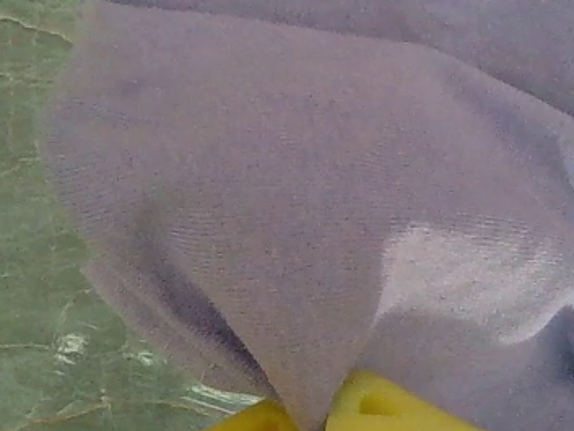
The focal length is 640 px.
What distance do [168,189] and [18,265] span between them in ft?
0.173

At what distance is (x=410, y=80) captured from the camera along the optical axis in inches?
4.88

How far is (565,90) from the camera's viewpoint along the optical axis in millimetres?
126

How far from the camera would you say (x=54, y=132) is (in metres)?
0.127

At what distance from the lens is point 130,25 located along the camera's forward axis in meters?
0.129

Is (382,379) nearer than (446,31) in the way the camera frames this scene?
Yes

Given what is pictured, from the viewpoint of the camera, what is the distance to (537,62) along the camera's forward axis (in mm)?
126

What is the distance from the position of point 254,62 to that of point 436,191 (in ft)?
0.144

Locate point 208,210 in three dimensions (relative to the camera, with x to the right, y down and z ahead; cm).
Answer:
(-1.3, -0.1, 10.7)

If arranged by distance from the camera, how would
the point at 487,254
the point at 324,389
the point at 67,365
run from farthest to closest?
the point at 67,365
the point at 487,254
the point at 324,389

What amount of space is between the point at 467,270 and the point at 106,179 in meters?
0.068

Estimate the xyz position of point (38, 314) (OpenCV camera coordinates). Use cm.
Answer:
(-5.5, 2.2, 14.6)

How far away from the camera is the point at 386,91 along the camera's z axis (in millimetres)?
123

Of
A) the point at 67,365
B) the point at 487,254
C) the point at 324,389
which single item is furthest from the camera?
the point at 67,365

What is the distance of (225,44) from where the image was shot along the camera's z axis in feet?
0.419

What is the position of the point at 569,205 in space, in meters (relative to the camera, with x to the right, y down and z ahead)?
(0.055, -0.002, 0.122)

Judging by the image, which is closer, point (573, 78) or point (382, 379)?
point (382, 379)

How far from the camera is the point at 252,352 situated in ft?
0.309

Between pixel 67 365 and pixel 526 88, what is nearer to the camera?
pixel 526 88

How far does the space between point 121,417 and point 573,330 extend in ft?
0.329

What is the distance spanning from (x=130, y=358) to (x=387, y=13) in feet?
0.308

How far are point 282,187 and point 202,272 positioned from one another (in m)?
0.020

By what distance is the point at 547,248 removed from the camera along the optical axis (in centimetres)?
11.7
